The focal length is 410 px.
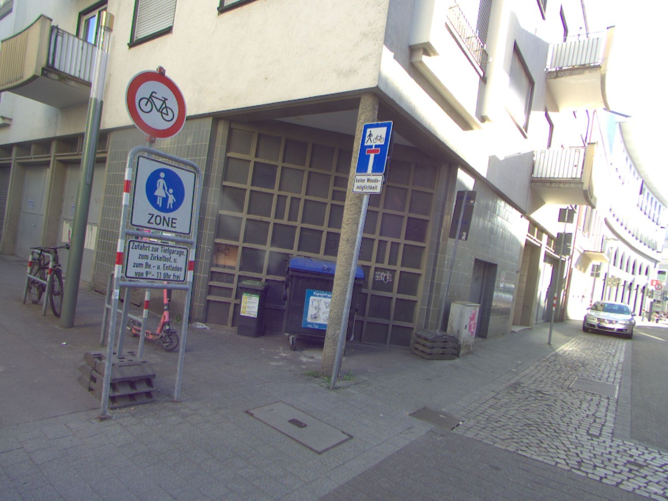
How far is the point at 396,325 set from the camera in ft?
25.9

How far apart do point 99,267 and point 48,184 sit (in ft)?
14.0

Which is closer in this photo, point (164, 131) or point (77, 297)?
point (164, 131)

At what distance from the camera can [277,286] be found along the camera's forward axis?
757 cm

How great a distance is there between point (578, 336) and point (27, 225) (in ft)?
66.7

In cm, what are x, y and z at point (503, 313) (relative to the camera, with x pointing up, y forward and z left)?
(-175, 1196, -483)

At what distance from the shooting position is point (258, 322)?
7.04m

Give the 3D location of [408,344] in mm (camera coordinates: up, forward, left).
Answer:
(-1748, 7973, -1424)

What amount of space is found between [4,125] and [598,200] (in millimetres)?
20071

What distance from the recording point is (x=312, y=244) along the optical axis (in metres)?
7.67

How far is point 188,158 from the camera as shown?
760 centimetres

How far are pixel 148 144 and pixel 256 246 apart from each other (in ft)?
11.0

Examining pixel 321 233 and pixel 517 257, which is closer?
pixel 321 233

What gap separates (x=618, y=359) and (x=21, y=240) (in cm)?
1871

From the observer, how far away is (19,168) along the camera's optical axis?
13.8 meters

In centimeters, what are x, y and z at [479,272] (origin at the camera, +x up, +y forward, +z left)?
(-55, 1107, -386)

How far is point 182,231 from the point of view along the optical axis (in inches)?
145

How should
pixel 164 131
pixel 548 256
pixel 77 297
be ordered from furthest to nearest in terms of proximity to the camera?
1. pixel 548 256
2. pixel 77 297
3. pixel 164 131

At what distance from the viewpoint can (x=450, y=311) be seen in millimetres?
8481

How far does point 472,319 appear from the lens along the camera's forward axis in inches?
326

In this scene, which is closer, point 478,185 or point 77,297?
point 77,297

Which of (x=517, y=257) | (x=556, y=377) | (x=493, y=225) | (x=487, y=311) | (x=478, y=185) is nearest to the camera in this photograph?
(x=556, y=377)

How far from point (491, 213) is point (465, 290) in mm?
2074
